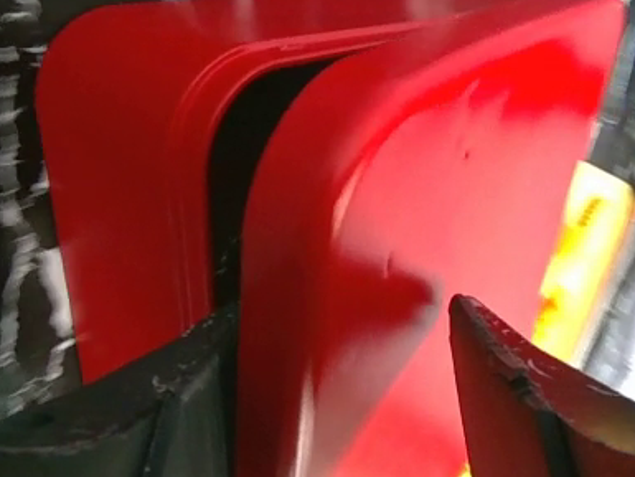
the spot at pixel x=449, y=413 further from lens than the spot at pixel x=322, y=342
yes
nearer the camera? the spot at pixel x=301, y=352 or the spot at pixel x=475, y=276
That's the spot at pixel x=301, y=352.
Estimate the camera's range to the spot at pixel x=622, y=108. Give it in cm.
Somewhere near 46.0 cm.
